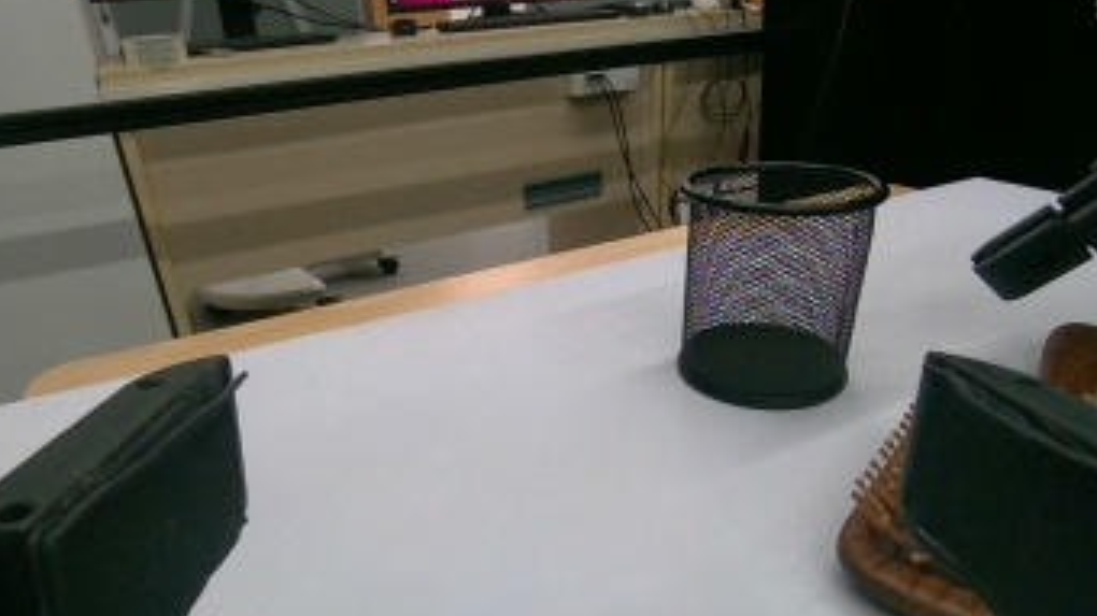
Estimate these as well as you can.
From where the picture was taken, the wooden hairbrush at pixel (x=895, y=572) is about 21.9 cm away.
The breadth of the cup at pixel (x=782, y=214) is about 7.7 cm.
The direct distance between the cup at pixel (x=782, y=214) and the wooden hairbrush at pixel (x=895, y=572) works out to 14.4 cm.
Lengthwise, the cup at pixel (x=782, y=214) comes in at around 12.5 cm.
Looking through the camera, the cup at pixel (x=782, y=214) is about 29.0 cm away.
